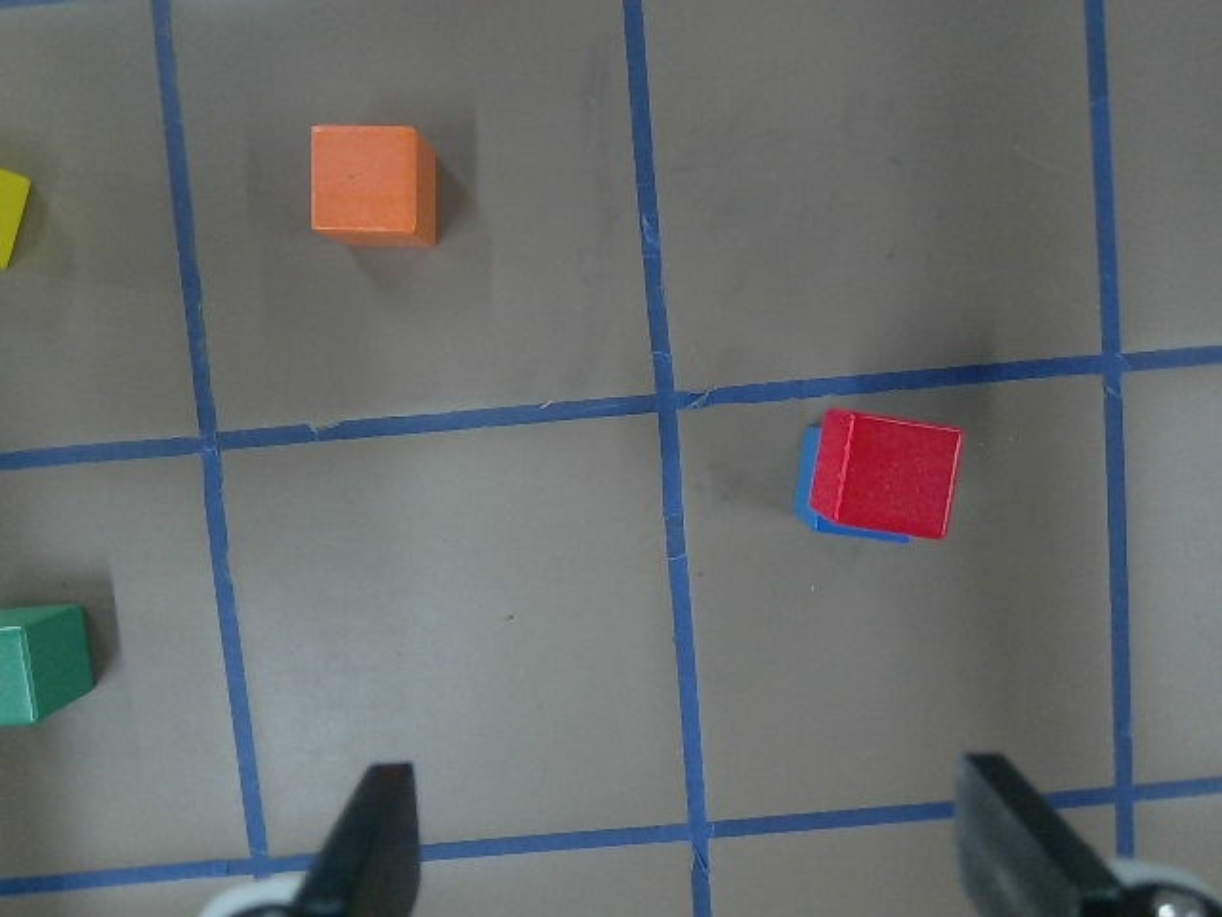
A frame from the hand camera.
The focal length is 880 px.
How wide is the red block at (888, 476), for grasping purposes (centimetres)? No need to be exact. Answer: Just about 6 centimetres.
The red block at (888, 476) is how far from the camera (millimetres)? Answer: It's about 381 millimetres away.
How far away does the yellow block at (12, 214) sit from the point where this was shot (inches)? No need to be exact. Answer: Depth: 18 inches.
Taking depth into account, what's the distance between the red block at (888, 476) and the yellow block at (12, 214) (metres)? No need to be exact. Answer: I get 0.45 metres.
